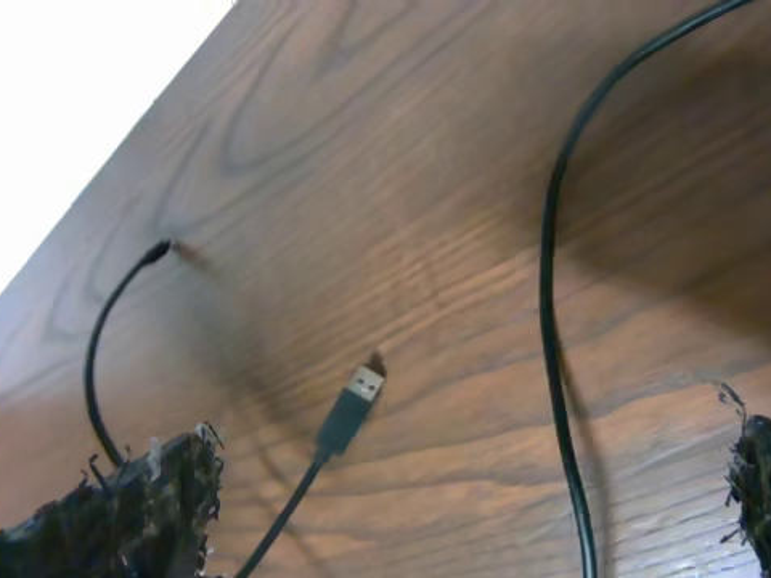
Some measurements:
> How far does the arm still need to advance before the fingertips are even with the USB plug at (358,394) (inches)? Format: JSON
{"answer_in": 5.1}
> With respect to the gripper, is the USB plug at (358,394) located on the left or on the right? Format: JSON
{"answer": "left"}
